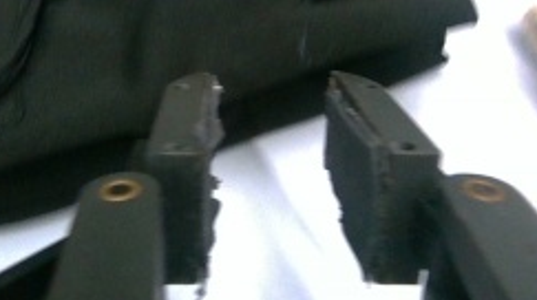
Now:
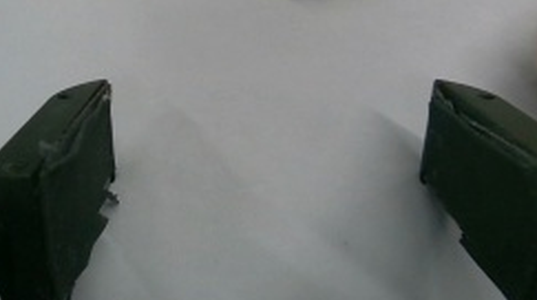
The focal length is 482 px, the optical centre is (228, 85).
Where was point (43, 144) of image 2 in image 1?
on the gripper
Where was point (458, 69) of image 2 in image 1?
out of view
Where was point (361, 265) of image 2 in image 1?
out of view
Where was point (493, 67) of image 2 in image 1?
out of view
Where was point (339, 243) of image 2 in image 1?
out of view
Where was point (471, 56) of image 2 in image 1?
out of view
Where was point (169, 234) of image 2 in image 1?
out of view
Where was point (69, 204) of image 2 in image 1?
on the gripper
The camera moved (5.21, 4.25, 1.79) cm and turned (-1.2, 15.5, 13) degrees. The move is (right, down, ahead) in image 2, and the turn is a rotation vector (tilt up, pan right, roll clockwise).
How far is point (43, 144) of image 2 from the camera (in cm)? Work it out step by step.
Match in image 1: it moves with the camera, so can't triangulate
Depth by eye ~ 6.9 cm
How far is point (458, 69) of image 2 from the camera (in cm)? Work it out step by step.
Match in image 1: out of view, so can't triangulate
Depth by eye ~ 12.5 cm
